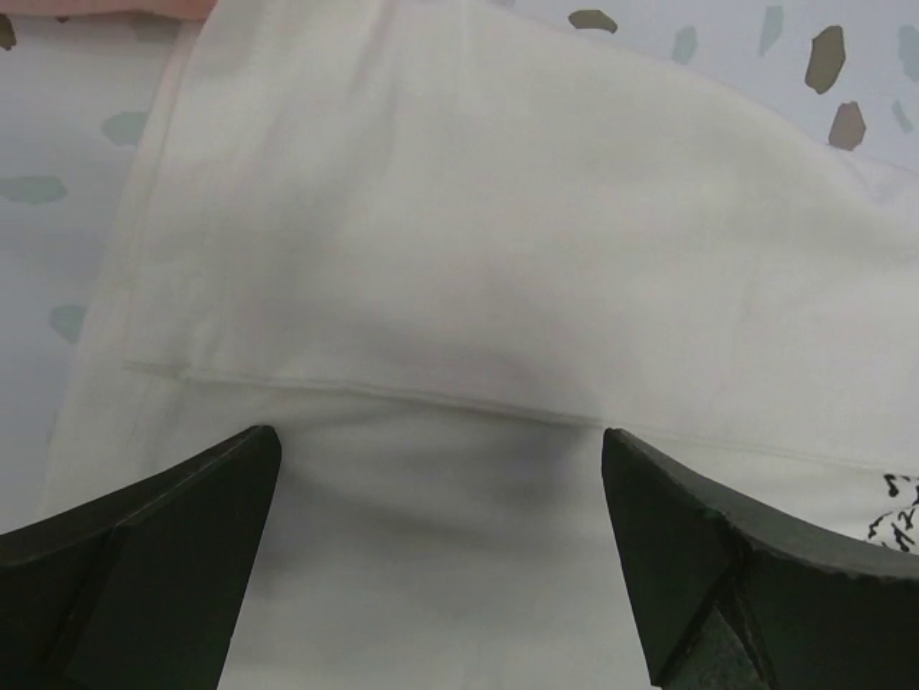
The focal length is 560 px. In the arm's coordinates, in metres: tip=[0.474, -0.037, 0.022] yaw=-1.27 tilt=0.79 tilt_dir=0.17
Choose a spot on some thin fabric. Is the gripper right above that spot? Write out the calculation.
Thin fabric: at (435, 237)
Going straight down, the gripper lands at: (434, 434)
Offset right in the image ≈ 0.000 m
Offset up in the image ≈ 0.054 m
Image right, in the arm's axes = (cos(yaw), sin(yaw)) = (cos(-1.27), sin(-1.27)) = (0.296, -0.955)
Image up, in the arm's axes = (-sin(yaw), cos(yaw)) = (0.955, 0.296)
Move = offset right × image right + offset up × image up = 0.000 × (0.296, -0.955) + 0.054 × (0.955, 0.296) = (0.052, 0.016) m
Goal = tip + move = (0.474, -0.037) + (0.052, 0.016) = (0.526, -0.021) m
Length of the move = √(0.052² + 0.016²) = 0.054 m
Lined up (within 0.02 m)? 0.054 ≥ 0.02, so no
